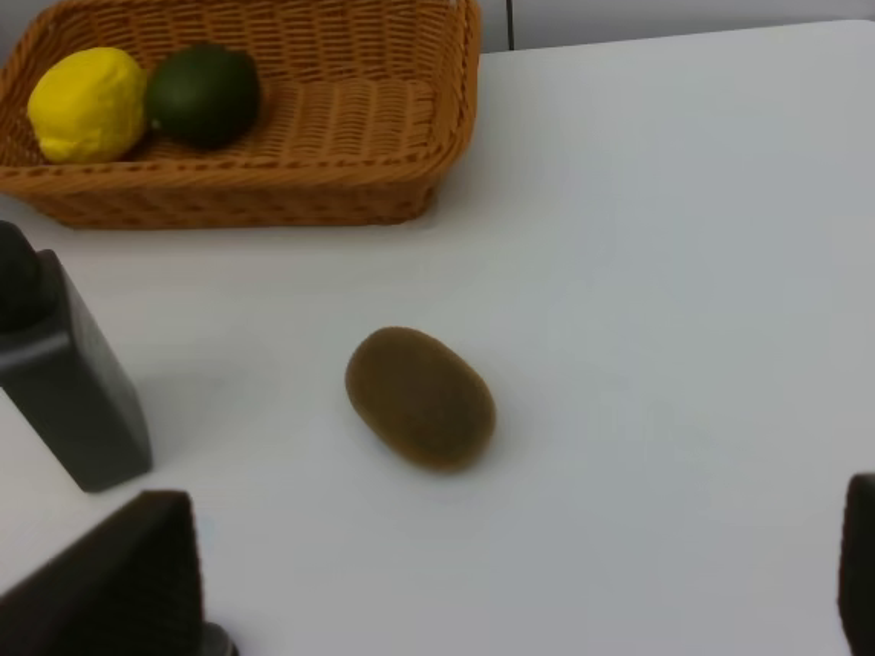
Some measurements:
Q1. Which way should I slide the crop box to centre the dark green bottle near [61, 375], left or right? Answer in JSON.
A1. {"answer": "left"}

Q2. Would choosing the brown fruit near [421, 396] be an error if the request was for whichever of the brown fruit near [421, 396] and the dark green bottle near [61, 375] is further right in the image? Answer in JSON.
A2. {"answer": "no"}

